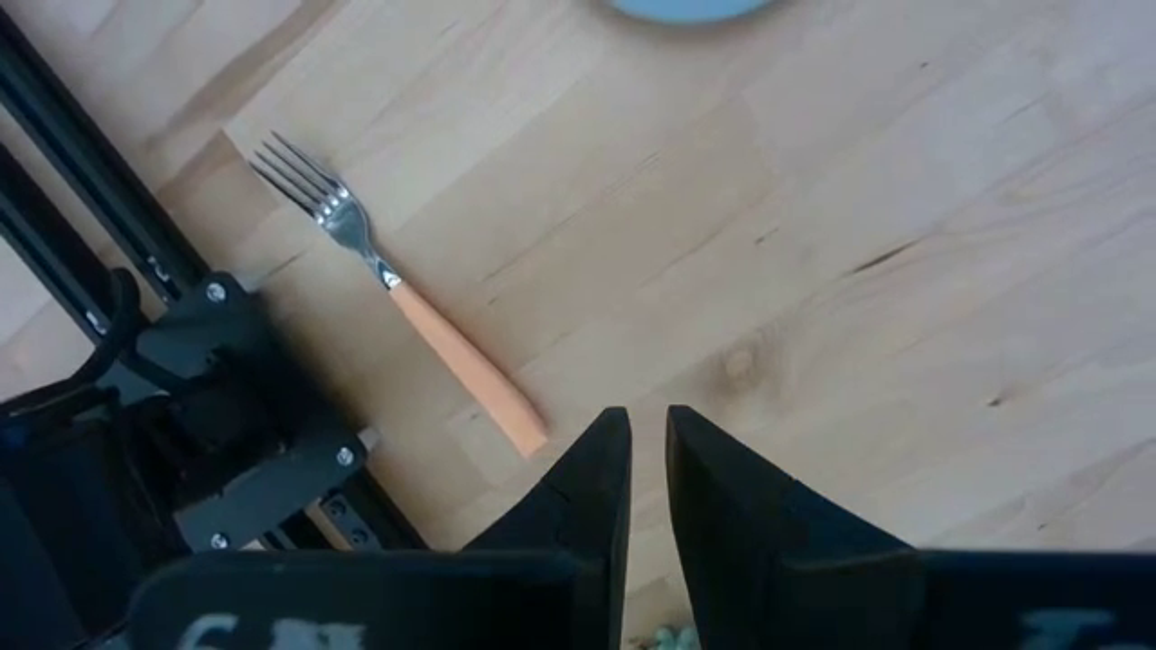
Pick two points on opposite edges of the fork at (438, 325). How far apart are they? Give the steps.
Real size: about 20.3 cm
Opposite edges: (267, 143), (544, 438)
Apparent size = sqrt((544 - 267)^2 + (438 - 143)^2) = 405 px
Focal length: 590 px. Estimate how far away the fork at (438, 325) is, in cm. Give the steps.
Depth = focal length * real size / apparent size = 590 * 20.3 / 405 = 29.6 cm
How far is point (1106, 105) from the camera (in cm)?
23.4
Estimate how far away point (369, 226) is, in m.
0.293
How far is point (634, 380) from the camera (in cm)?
29.2
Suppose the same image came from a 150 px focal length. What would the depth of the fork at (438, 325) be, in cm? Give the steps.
Depth = focal length * real size / apparent size = 150 * 20.3 / 405 = 7.5 cm
